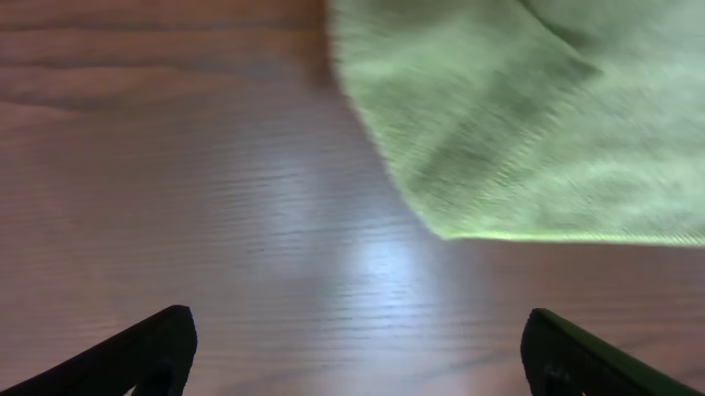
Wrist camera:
the green cloth located at (530,98) less than 60 mm from the end effector fingertips
Answer yes or no.
no

